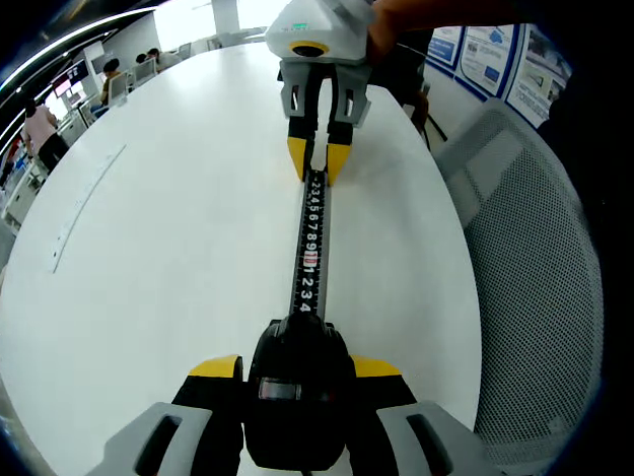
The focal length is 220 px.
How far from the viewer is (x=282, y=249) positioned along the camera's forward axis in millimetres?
185

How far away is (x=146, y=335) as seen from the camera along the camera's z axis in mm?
131

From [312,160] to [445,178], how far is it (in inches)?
8.48

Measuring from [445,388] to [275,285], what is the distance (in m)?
0.177

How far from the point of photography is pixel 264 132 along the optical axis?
0.283 meters

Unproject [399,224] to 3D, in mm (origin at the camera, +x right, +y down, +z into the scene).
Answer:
(84, -14, 209)

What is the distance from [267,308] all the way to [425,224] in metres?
0.180

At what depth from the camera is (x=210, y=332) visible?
0.467 ft

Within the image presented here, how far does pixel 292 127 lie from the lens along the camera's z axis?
194 mm

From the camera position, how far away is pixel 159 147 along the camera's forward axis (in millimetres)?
270

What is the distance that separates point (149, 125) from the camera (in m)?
0.326

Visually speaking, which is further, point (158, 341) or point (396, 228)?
point (396, 228)

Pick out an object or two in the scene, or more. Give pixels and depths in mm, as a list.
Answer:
- blade (311, 235): 188 mm
- black tape measure case (297, 387): 70 mm

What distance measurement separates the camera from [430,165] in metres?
0.273

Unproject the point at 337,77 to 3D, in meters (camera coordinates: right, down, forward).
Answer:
(0.021, -0.148, 0.158)

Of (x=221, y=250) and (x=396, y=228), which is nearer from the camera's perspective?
(x=221, y=250)

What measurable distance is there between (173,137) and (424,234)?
40.5cm

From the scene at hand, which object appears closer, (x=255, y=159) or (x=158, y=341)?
(x=158, y=341)
